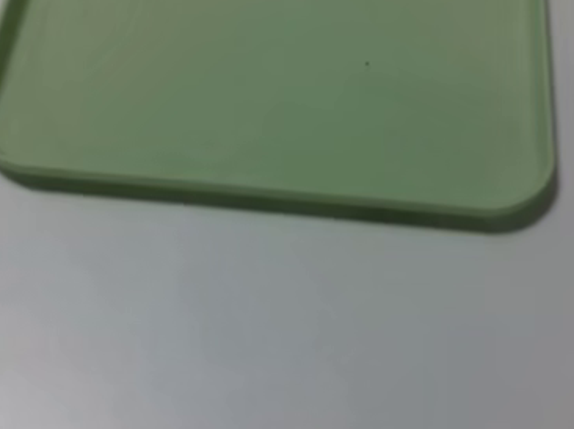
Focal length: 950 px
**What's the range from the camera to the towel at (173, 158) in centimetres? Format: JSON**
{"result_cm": null}

